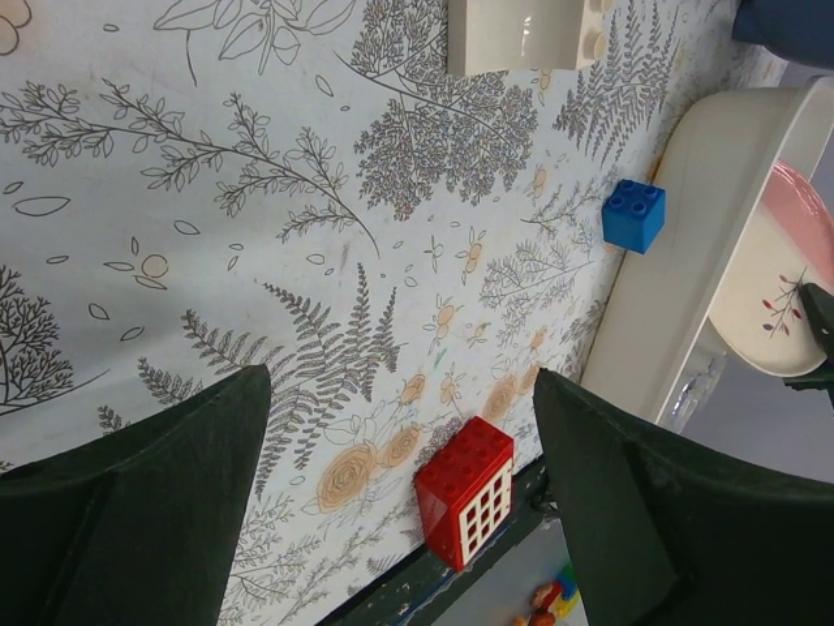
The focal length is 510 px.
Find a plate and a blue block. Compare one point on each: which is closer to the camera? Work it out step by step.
Plate: at (786, 247), depth ≈ 47.2 cm
Blue block: at (635, 208), depth ≈ 35.4 cm
Compare the depths: 35.4 < 47.2
Closer: blue block
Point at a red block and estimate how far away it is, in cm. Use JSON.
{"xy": [464, 485], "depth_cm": 31.2}
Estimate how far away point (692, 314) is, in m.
0.390
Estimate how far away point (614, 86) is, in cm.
30.5
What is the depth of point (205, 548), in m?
0.104
